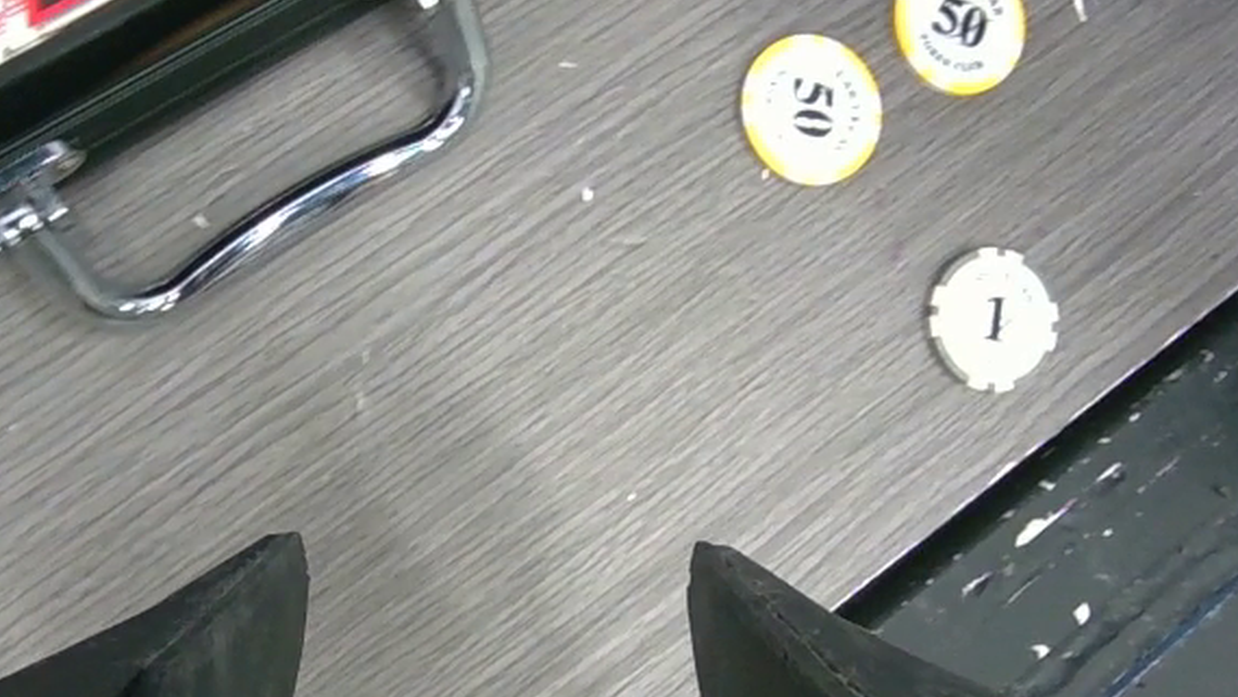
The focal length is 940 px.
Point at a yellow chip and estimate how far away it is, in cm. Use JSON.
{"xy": [806, 90], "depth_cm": 24.8}
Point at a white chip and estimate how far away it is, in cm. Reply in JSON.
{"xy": [993, 315], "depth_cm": 25.8}
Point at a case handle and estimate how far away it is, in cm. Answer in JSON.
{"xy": [7, 209], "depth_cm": 18.4}
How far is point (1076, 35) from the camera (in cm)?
26.7
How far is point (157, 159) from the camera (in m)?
0.220
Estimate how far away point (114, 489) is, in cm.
21.8
